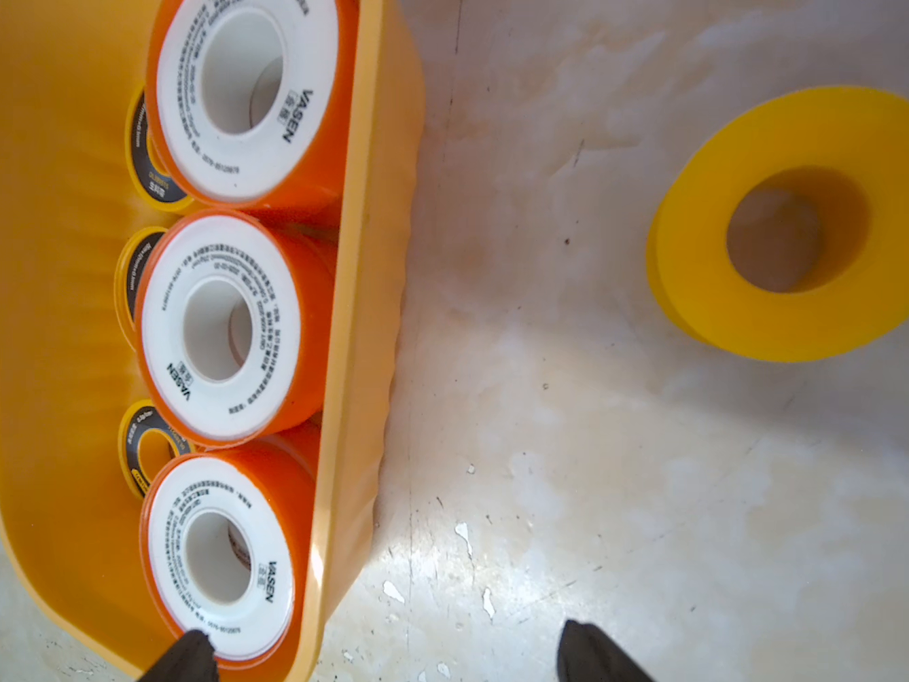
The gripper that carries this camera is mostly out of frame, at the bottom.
Operator: Along the gripper's pointing direction, would the orange-rimmed spool seen at (229,502) lie beyond a 3.6 centimetres advance? Reply YES or NO.
Robot: YES.
Operator: Along the gripper's pointing direction, would the plain yellow spool seen at (859,151) lie beyond a 8 centimetres advance? Reply YES or NO.
Robot: NO.
Operator: Along the gripper's pointing direction, would the yellow box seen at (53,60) lie beyond a 8.4 centimetres advance? Reply YES or NO.
Robot: YES.
Operator: Along the gripper's pointing direction, would the orange spool seen at (234,295) lie beyond a 3.9 centimetres advance? Reply YES or NO.
Robot: YES.
Operator: State the lateral offset of the yellow box with respect to the gripper tips. Tell me briefly.
Robot: For the yellow box: 13.3 centimetres left.
